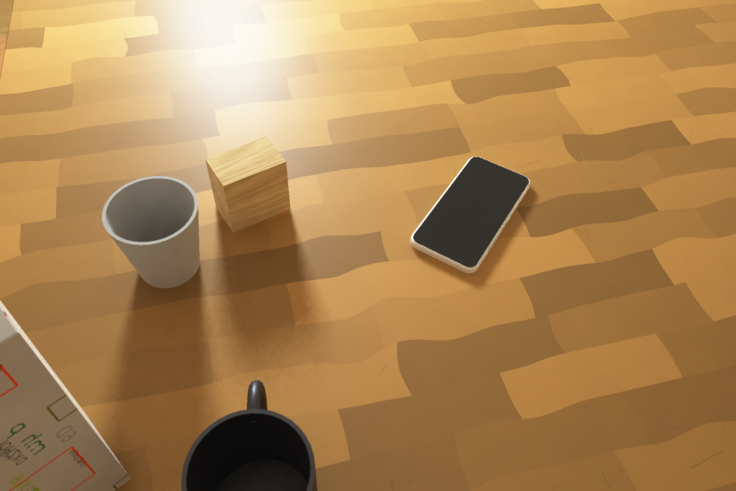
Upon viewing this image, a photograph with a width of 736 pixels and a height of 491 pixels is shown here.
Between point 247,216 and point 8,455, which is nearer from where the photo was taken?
point 8,455

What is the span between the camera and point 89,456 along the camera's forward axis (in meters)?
0.408

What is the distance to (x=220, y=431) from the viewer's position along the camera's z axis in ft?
1.348

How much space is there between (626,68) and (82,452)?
0.764m

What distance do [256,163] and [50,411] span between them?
0.300 metres

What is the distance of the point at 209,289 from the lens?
0.574m

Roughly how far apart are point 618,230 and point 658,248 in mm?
41

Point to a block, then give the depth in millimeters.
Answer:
(249, 183), 584 millimeters

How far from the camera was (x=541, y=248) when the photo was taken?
2.034ft

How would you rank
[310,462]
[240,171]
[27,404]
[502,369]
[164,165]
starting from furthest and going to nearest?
[164,165]
[240,171]
[502,369]
[310,462]
[27,404]

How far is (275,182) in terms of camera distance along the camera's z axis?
603 millimetres

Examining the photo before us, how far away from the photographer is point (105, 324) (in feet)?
1.794

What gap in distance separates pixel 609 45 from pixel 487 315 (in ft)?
1.619

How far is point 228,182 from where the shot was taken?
22.44 inches

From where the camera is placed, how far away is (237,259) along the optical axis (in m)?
0.597

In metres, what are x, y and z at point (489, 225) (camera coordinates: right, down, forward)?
(0.122, -0.020, 0.625)

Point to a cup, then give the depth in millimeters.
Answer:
(155, 220), 583 millimeters

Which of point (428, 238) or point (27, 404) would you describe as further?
point (428, 238)

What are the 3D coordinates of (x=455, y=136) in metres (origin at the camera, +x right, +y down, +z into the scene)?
(0.101, -0.126, 0.721)
